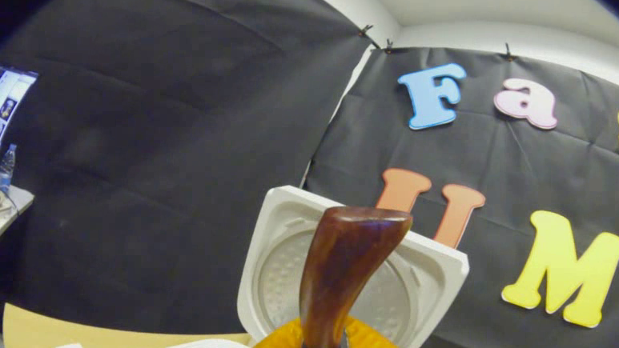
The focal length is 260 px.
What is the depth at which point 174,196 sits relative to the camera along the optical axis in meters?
0.665

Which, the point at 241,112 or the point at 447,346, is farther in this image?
the point at 241,112

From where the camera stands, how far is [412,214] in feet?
2.134

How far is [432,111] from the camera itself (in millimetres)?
772

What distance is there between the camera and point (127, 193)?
0.598 metres

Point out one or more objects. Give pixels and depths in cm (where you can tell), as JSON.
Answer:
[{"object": "spoon", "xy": [343, 266]}, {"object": "lid", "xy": [280, 266], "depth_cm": 23.9}]

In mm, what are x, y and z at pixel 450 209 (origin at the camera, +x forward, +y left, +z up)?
(603, -373, -93)

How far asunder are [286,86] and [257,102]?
0.406ft

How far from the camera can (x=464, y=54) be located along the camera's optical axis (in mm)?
803

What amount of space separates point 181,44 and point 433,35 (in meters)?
1.081

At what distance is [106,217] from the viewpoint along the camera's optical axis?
56.2cm

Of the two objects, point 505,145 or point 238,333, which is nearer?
point 505,145

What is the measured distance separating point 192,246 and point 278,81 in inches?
25.69

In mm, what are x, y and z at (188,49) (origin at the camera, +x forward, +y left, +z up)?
(650, 374, 464)

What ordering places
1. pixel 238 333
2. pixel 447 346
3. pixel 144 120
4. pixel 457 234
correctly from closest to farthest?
pixel 447 346 → pixel 457 234 → pixel 144 120 → pixel 238 333

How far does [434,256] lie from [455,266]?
0.020 m

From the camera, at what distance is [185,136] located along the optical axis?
2.230 feet

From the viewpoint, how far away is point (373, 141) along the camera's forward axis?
827mm
